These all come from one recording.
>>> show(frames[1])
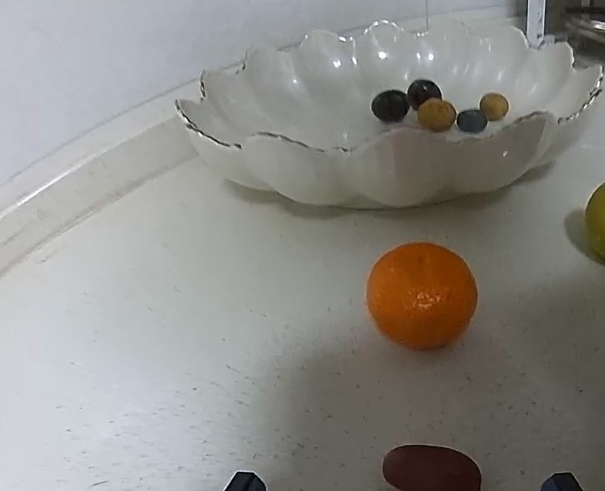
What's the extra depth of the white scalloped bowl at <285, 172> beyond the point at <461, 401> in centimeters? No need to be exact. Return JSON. {"value_cm": 7}
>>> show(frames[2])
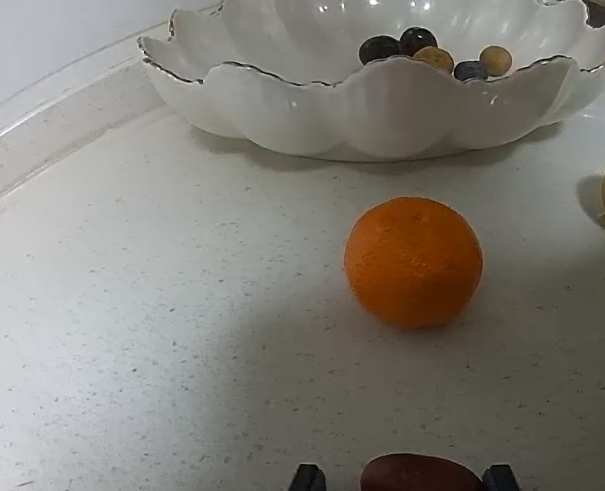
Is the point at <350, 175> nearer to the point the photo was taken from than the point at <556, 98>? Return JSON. {"value": false}
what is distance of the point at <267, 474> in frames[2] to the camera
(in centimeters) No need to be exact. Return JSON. {"value_cm": 13}
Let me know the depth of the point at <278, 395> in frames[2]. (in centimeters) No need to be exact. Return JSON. {"value_cm": 15}
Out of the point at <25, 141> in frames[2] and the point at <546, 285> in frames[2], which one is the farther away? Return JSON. {"value": "point at <25, 141> in frames[2]"}
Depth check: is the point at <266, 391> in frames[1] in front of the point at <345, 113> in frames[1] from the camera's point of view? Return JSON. {"value": true}
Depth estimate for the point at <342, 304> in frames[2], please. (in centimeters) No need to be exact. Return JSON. {"value_cm": 17}
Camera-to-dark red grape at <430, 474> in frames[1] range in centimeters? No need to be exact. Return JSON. {"value_cm": 13}
